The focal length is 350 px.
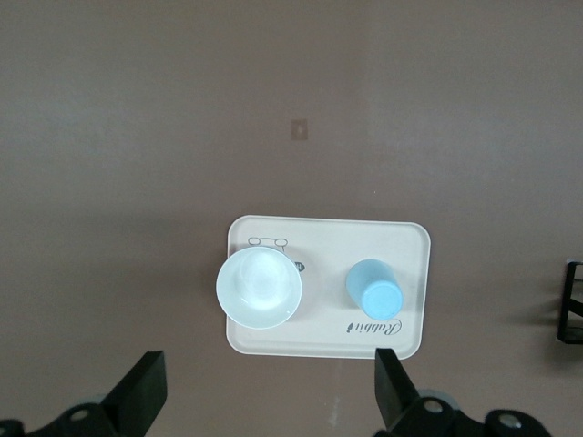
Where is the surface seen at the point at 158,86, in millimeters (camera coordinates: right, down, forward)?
(-198, -197, 511)

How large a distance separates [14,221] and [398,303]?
0.584 m

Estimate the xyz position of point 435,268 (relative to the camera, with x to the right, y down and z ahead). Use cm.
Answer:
(22.1, 7.1, 54.9)

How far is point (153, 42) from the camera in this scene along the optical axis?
50.2 cm

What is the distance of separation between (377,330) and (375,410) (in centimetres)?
14.2

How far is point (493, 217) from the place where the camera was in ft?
1.764

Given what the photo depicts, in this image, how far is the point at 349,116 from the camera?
20.35 inches

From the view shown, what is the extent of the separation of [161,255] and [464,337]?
1.632ft

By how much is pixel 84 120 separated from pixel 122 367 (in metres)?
0.392

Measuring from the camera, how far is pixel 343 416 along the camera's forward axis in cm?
58.3

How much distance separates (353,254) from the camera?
0.544 metres

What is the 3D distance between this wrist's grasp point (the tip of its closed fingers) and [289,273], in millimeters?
359

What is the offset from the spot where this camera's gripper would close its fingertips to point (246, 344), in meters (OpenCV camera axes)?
(-0.066, 0.133, 0.400)

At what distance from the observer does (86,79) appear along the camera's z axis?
50.9 cm

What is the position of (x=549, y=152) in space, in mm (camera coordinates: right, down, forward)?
(383, -105, 525)

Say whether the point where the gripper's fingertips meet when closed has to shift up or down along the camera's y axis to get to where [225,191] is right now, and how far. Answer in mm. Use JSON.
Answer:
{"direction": "up", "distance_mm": 109}

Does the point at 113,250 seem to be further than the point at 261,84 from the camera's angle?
Yes

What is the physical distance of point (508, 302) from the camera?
1.827ft

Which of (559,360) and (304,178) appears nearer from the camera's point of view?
(304,178)

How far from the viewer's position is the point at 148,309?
0.557 m

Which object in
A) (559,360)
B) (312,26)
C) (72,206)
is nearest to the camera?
(312,26)

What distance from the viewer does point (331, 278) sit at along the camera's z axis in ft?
1.801

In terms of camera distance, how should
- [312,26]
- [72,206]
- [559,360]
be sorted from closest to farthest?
[312,26], [72,206], [559,360]

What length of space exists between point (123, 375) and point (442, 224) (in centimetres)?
56.4

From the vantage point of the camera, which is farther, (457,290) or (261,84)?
(457,290)

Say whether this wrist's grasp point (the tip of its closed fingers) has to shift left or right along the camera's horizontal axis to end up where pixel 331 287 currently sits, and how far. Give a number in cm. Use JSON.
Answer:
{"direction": "right", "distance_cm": 6.8}

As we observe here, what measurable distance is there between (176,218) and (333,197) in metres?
0.241
